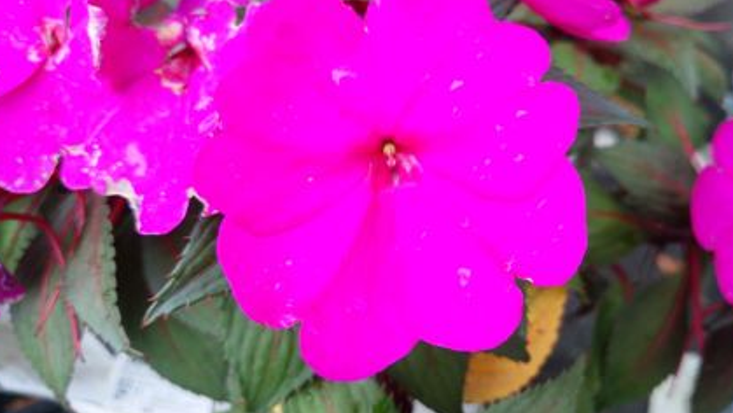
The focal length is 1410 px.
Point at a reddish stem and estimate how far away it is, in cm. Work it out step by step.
Pixel: (44, 231)
Opposite edges: (4, 212), (65, 259)
Size in pixels = √((65 - 4)² + (259 - 212)²) = 77 px
Actual size ≈ 1.4 cm
Depth = focal length · actual size / size in pixels = 1410 · 1.4 / 77 = 25.6 cm
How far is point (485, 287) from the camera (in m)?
0.205
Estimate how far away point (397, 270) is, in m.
0.206
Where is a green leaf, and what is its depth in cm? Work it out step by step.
Pixel: (174, 331)
Opposite edges: (118, 228), (219, 399)
Size in pixels = √((219 - 118)² + (399 - 228)²) = 199 px
Actual size ≈ 3.9 cm
Depth = focal length · actual size / size in pixels = 1410 · 3.9 / 199 = 27.6 cm
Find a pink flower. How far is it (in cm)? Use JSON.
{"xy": [390, 168], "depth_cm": 21.1}
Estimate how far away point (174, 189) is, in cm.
21.5
